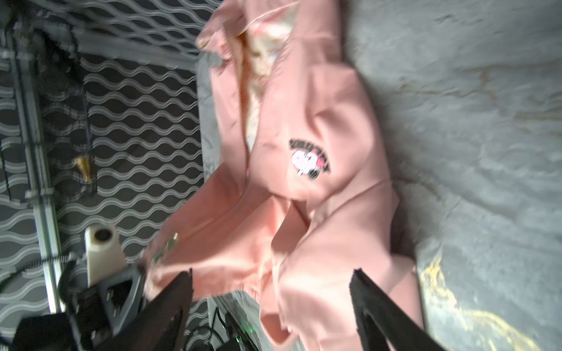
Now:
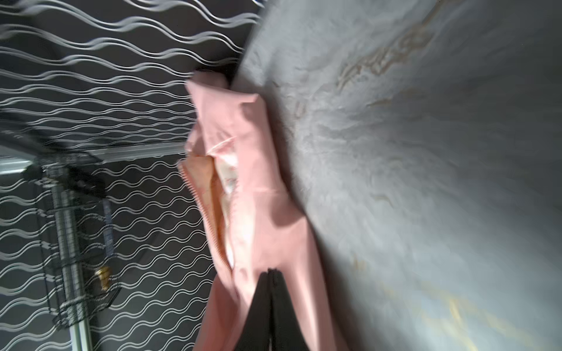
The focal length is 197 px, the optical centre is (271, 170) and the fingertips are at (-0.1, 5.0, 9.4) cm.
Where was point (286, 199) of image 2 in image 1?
[340, 53]
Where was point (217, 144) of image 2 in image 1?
[265, 13]
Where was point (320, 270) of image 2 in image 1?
[371, 106]
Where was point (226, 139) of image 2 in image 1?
[278, 8]
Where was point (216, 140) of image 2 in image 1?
[264, 9]
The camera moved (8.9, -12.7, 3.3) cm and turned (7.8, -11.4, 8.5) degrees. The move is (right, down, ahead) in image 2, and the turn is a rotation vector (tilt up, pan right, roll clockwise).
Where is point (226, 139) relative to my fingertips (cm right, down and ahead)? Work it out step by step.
Match in image 1: (278, 8)
Lens distortion: small, but non-square pixels can throw off triangulation
Estimated depth ≈ 22.7 cm
Right of the camera = (x - centre x) × depth / focal length = (226 - 271) × 22.7 / 197 = -5.2 cm
Down from the camera = (y - centre y) × depth / focal length = (139 - 170) × 22.7 / 197 = -3.6 cm
Offset = (right, down, depth) - fingertips = (-5.2, -3.6, 22.7) - (-0.1, 5.0, 9.4) = (-5.1, -8.6, 13.3) cm
If I closed now, would that point be between the fingertips? no
